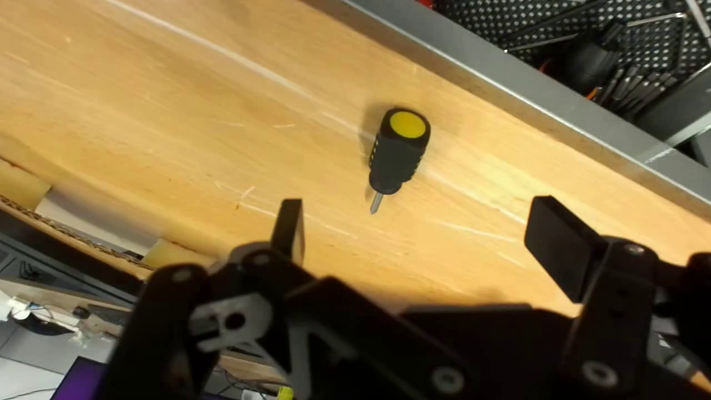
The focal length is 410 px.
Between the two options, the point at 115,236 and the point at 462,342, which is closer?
the point at 462,342

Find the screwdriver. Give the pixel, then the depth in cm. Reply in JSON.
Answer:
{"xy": [396, 155], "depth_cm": 24.1}

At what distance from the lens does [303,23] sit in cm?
22.1

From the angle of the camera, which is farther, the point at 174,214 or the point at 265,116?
the point at 174,214

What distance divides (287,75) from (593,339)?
0.22 metres

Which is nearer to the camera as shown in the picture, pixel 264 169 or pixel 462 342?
pixel 462 342

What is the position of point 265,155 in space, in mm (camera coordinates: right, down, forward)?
(-74, -32, 318)

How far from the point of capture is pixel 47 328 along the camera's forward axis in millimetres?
2285

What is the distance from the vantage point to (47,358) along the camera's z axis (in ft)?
7.86

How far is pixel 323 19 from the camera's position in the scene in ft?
0.71

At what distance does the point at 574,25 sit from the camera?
0.31m

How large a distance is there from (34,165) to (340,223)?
33.5 cm

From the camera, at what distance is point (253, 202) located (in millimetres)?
377

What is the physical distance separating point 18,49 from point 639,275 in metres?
0.39

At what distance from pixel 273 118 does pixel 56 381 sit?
294.3 centimetres

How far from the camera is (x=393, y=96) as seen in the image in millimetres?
244

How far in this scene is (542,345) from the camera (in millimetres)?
85

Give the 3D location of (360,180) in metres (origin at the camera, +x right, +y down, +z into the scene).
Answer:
(0.001, -0.011, 0.315)
